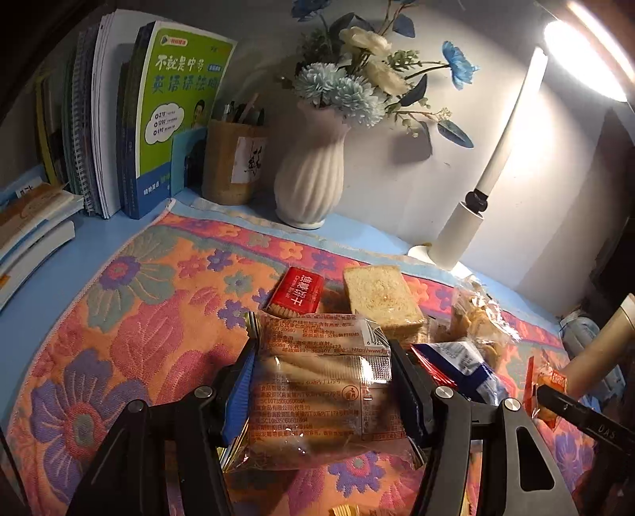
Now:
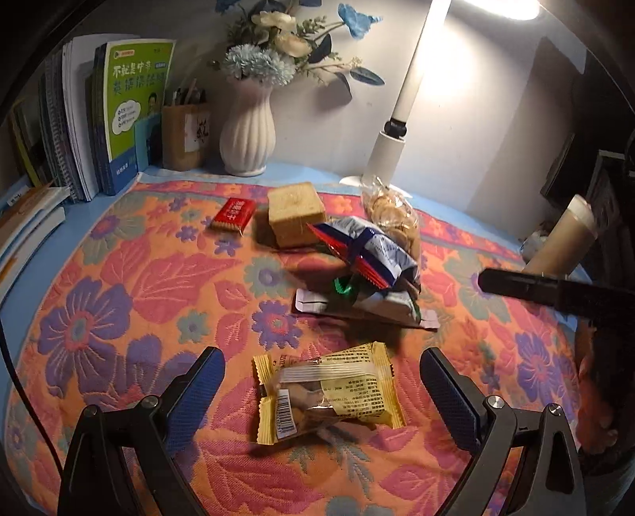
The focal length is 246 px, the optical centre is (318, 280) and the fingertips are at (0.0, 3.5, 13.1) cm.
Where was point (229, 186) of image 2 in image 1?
[286, 245]
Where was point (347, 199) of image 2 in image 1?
[423, 283]
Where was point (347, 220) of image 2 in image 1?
[457, 348]
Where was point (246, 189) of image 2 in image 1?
[309, 253]
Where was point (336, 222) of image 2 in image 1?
[444, 348]
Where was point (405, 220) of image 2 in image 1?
[499, 337]
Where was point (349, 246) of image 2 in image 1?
[458, 384]
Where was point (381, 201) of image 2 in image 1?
[479, 313]
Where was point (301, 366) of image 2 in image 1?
out of view
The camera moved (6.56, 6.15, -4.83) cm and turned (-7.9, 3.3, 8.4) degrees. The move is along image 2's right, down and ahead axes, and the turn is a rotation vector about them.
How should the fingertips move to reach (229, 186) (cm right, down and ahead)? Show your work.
Same point in image 1: (286, 245)
Lens distortion: too large to triangulate
Depth by eye ~ 30.4 cm
Right of the camera ~ -12.3 cm
Down from the camera ~ -12.8 cm
Offset = (right, down, depth) - fingertips = (-12.3, -12.8, 30.4) - (0.0, 3.5, 13.1) = (-12.3, -16.3, 17.3) cm
Between the fingers? no
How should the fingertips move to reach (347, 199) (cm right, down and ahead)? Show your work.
Same point in image 1: (423, 283)
Lens distortion: too large to triangulate
Depth by eye ~ 32.4 cm
Right of the camera ~ 3.9 cm
Down from the camera ~ -11.2 cm
Offset = (right, down, depth) - fingertips = (3.9, -11.2, 32.4) - (0.0, 3.5, 13.1) = (3.9, -14.7, 19.3) cm
Between the fingers? no
